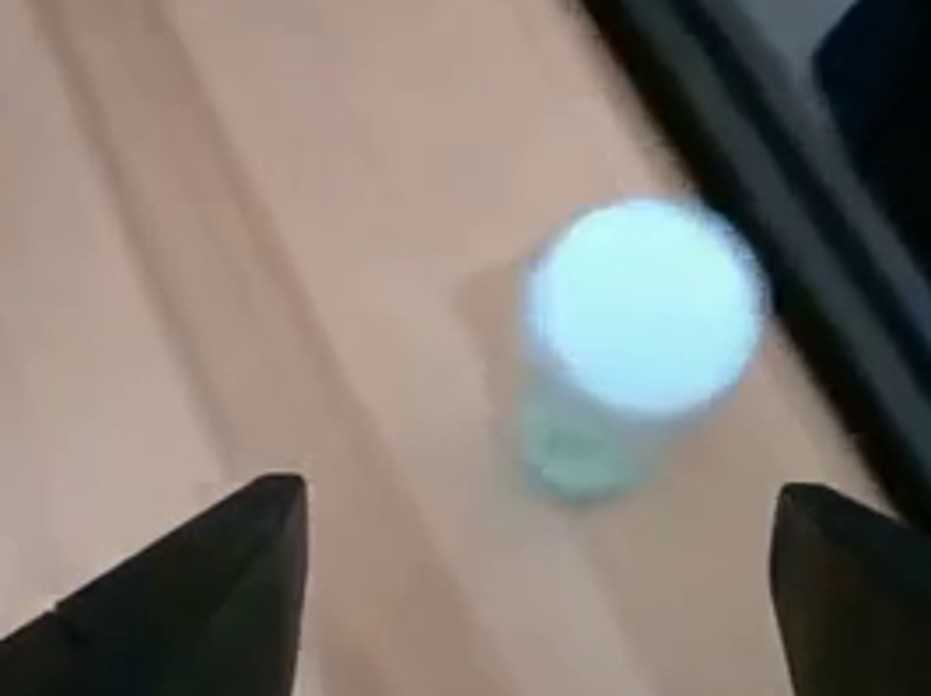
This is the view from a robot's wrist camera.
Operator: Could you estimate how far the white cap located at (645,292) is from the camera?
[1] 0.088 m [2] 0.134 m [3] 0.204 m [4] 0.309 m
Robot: [2] 0.134 m
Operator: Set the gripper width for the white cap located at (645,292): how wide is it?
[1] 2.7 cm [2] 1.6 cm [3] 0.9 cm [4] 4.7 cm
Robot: [1] 2.7 cm
